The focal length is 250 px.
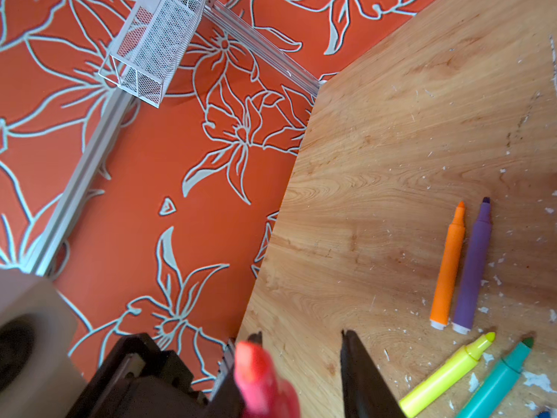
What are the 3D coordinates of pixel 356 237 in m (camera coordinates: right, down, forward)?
(0.124, 0.041, 0.390)

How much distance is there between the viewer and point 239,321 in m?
0.698

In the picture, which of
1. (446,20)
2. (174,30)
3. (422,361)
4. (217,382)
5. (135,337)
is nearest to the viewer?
(135,337)

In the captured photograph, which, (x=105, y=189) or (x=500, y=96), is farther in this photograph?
(x=105, y=189)

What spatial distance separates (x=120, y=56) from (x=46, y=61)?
0.696ft

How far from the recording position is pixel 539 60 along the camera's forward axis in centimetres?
23.6

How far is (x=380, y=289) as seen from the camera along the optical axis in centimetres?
31.8

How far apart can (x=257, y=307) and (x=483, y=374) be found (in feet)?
1.540

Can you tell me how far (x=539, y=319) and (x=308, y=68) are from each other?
74.6cm

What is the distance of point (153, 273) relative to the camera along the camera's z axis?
0.616 metres

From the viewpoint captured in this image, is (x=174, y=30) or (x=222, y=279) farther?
(x=222, y=279)

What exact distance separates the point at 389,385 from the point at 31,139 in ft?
2.347

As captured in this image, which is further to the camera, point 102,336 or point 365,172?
point 102,336

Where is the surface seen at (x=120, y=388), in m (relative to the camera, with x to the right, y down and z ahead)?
(-0.070, 0.075, 0.125)

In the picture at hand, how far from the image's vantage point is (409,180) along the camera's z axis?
0.335m

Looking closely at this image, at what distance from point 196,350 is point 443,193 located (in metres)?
0.639

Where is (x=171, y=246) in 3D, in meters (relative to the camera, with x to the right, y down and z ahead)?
(-0.249, 0.082, 0.632)

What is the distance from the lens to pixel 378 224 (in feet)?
1.175

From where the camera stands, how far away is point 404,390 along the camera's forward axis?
0.250m

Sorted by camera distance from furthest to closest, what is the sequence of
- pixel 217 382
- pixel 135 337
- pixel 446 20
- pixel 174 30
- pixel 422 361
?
pixel 217 382, pixel 174 30, pixel 446 20, pixel 422 361, pixel 135 337

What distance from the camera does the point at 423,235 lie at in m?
0.289

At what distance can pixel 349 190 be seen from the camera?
0.446 metres

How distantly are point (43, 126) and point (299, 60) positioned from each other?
61.1cm
